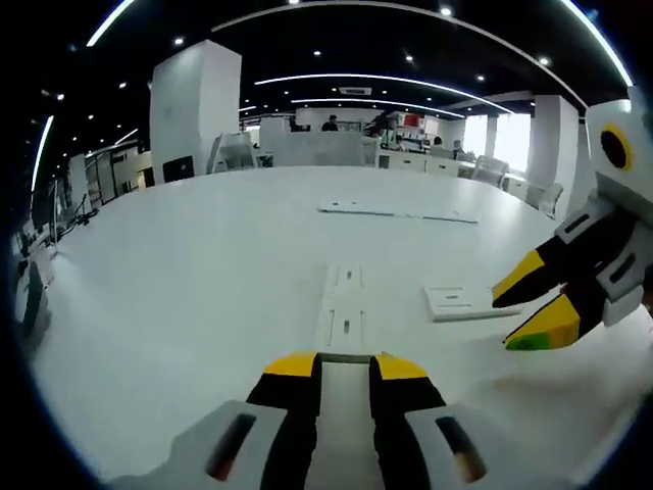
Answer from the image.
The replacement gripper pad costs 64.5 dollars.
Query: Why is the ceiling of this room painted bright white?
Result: The ceiling is actually dark, with bright strips of light across it.
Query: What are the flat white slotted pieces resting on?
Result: A white table
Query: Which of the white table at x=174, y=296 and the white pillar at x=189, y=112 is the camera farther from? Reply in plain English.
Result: Seen from the camera, of the white table at x=174, y=296 and the white pillar at x=189, y=112 the further one is the white pillar.
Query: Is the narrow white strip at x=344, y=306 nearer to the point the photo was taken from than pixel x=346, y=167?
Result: yes
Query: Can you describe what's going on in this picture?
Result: A gripper with yellow-tipped black fingers holds a flat white piece over a white table, with a second gripper at the right and an office in the background.
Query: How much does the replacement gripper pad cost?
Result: 64.5 dollars
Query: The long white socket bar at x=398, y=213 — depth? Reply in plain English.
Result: The camera sees the long white socket bar at x=398, y=213 at a depth of 34.7 centimeters.
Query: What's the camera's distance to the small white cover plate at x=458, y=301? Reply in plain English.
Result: The camera's distance to the small white cover plate at x=458, y=301 comes out to 16.1 centimeters.
